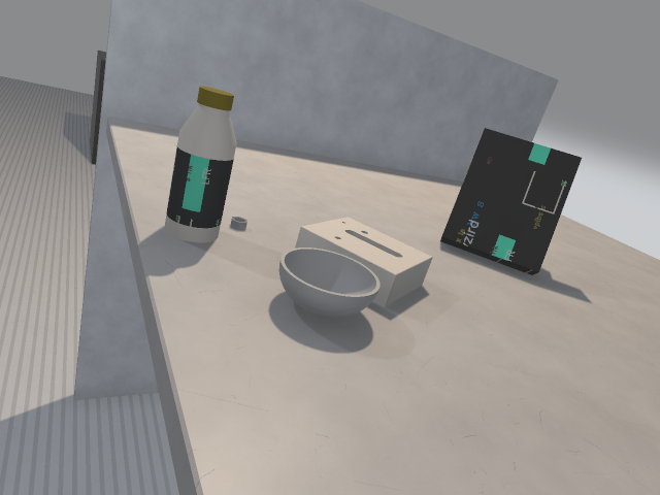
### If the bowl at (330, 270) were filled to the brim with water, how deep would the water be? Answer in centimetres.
About 3 centimeters

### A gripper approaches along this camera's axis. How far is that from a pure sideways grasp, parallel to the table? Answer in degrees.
About 21°

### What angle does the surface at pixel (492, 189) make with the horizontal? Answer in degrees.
About 64°

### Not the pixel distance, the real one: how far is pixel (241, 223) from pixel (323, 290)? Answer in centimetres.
About 18 centimeters

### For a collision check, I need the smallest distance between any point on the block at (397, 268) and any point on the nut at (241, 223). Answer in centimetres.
About 7 centimeters

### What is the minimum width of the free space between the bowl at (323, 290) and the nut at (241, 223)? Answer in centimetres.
About 11 centimeters

